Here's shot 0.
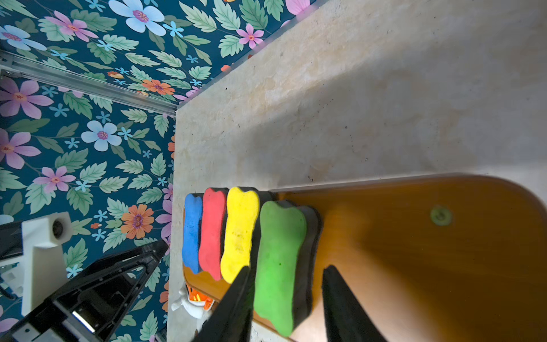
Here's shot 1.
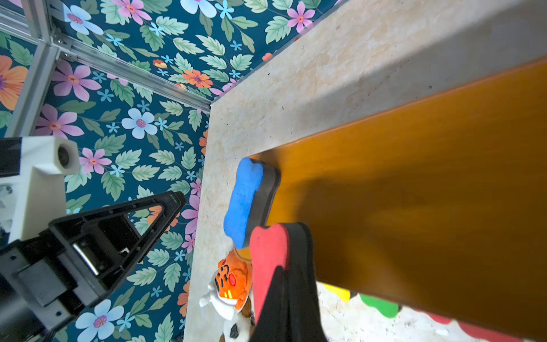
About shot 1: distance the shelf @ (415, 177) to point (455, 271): 4.1 cm
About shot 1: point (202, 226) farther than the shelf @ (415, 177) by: 47.8 cm
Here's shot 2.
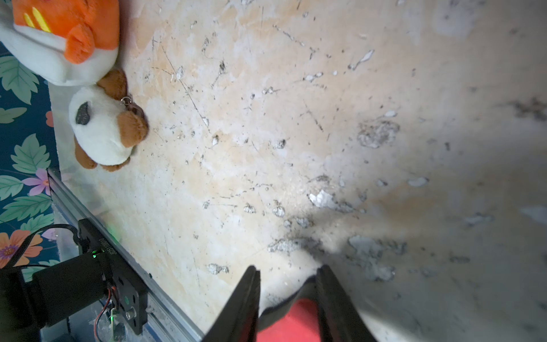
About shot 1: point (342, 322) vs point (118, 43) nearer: point (342, 322)
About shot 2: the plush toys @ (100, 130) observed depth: 17.3 cm
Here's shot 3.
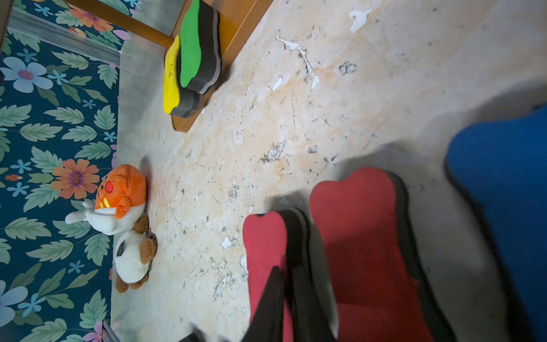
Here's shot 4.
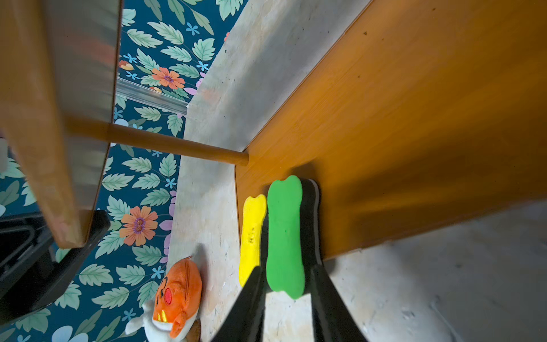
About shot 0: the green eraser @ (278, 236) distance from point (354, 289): 5.0 cm
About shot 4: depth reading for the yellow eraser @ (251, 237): 16.0 cm
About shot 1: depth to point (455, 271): 8.2 cm
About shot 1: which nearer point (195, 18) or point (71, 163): point (71, 163)
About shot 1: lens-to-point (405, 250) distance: 9.5 cm
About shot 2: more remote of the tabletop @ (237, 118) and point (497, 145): the tabletop @ (237, 118)
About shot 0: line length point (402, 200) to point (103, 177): 80.0 cm
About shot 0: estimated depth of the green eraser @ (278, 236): 11.6 cm
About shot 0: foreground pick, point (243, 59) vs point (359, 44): point (359, 44)
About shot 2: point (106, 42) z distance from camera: 16.1 cm
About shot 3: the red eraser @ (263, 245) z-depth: 10.2 cm
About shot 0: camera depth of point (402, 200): 9.5 cm
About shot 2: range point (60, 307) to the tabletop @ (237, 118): 30.8 cm
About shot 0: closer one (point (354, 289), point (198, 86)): point (354, 289)
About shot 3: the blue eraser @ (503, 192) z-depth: 5.0 cm
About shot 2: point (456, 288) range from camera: 7.8 cm
